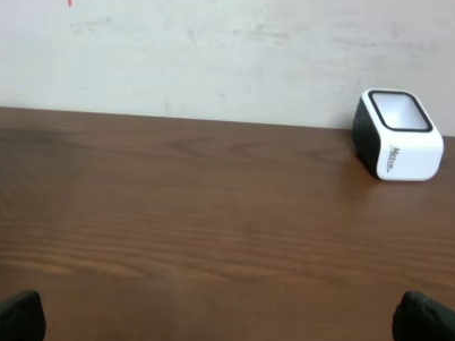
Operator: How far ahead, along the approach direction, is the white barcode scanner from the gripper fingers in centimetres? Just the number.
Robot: 36.6
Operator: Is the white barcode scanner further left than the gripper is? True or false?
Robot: false
